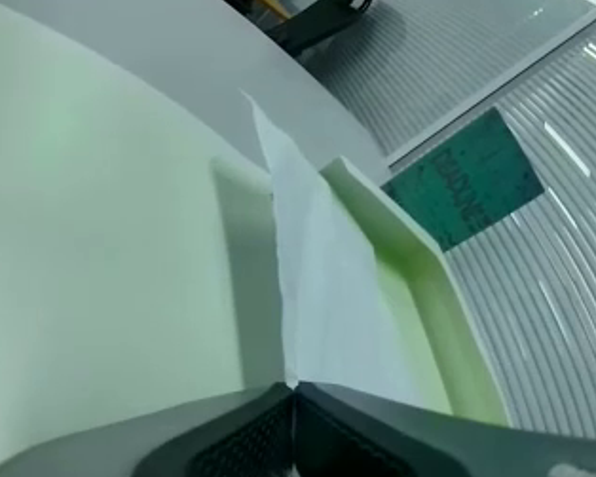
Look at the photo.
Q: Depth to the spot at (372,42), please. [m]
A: 1.098 m
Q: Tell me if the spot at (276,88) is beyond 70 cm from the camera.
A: No
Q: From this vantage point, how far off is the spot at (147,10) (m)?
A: 0.276 m
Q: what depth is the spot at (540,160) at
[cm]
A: 54.2 cm
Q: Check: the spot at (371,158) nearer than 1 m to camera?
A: Yes
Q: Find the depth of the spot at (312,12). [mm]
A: 1227 mm
